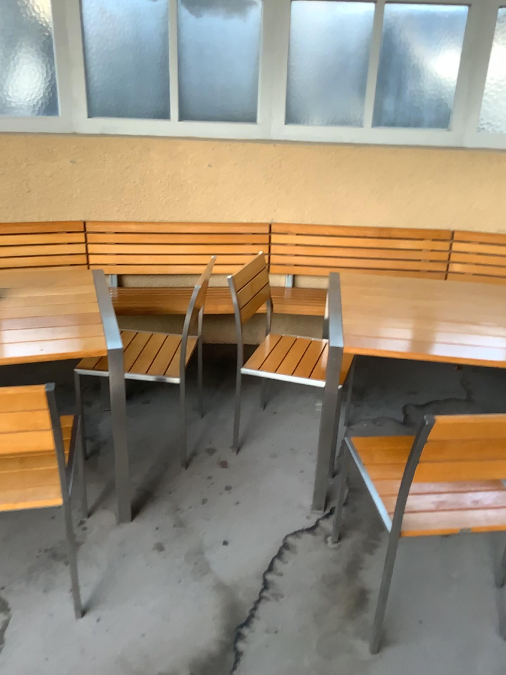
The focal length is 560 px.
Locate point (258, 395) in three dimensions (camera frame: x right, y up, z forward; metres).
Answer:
(0.03, -0.35, 3.01)

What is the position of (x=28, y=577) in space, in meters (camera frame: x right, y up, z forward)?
(-0.75, -0.83, 1.87)

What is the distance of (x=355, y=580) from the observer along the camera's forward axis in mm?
1935

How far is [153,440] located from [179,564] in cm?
77

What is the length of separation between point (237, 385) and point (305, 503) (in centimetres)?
66

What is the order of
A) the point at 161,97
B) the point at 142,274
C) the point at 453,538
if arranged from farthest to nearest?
the point at 161,97 → the point at 142,274 → the point at 453,538

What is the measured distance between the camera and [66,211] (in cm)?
321

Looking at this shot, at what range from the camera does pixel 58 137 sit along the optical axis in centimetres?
306

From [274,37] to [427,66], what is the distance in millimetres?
892

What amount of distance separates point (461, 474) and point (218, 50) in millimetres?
2727

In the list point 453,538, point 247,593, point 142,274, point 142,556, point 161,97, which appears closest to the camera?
point 247,593

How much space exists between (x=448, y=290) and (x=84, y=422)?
1845mm

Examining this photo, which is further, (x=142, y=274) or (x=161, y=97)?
(x=161, y=97)

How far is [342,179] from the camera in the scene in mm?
3318

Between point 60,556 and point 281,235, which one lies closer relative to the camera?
point 60,556

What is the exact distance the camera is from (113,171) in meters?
3.20

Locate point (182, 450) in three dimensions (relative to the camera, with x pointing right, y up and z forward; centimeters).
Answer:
(-32, -56, 257)

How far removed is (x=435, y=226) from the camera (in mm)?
3361

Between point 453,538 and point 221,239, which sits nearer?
point 453,538

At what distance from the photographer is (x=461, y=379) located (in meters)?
3.16

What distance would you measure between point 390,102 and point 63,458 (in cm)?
269

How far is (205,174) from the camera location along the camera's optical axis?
329cm

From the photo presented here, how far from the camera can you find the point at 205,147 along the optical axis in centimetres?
325
